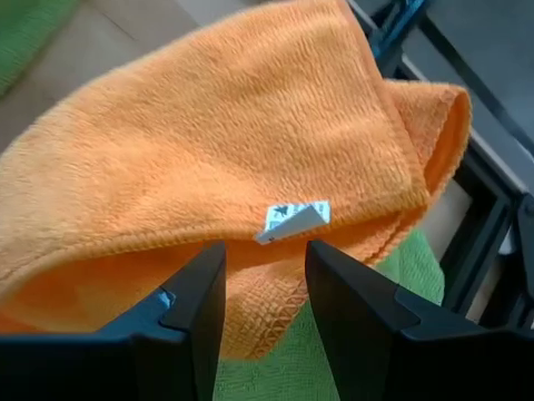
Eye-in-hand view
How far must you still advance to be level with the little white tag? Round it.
Estimated 1cm.
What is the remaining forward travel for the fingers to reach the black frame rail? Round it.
Roughly 13cm.
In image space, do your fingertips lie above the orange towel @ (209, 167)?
No.
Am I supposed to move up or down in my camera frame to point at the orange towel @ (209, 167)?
Head up to aim at the orange towel.
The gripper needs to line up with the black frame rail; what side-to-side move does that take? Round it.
For the black frame rail: 15cm to the right.
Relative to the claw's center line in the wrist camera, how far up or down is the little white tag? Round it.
It's 1cm up.
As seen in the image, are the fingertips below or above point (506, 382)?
The fingertips appear above point (506, 382) in the image.
